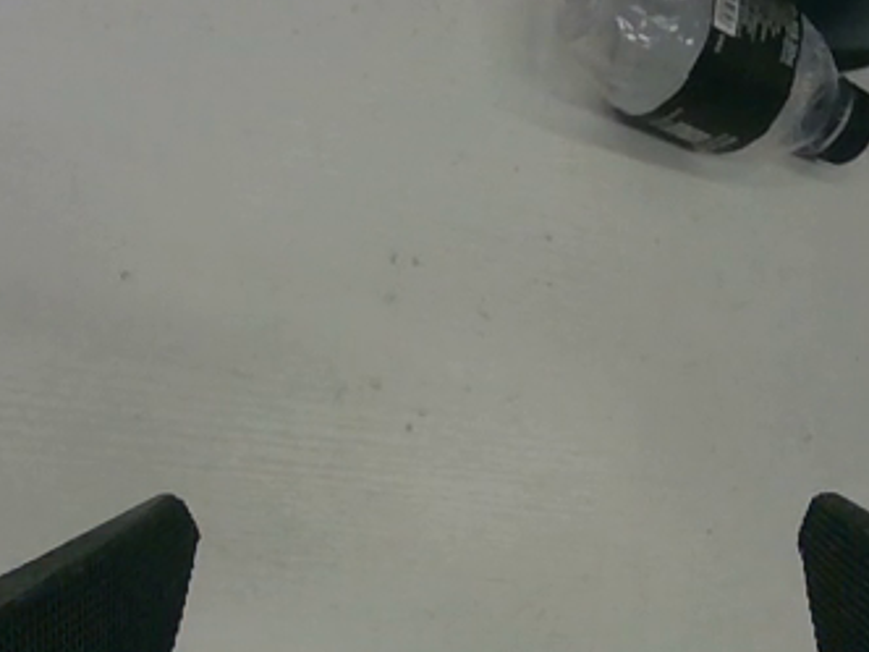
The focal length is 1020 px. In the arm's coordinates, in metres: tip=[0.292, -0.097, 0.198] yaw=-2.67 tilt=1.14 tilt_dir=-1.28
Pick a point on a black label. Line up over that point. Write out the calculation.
Black label: at (736, 90)
Where the gripper would land: (285, 623)
Error right in the picture ≈ 0.137 m
Error up in the picture ≈ 0.184 m
Picture right, in the arm's axes = (cos(yaw), sin(yaw)) = (cos(-2.67), sin(-2.67)) = (-0.891, -0.454)
Picture up, in the arm's axes = (-sin(yaw), cos(yaw)) = (0.454, -0.891)
Move = error right × picture right + error up × picture up = 0.137 × (-0.891, -0.454) + 0.184 × (0.454, -0.891) = (-0.039, -0.226) m
Target = tip + move = (0.292, -0.097) + (-0.039, -0.226) = (0.253, -0.323) m
Length of the move = √((-0.039)² + (-0.226)²) = 0.229 m
Already lined up (within 0.02 m)? 0.229 ≥ 0.02, so no
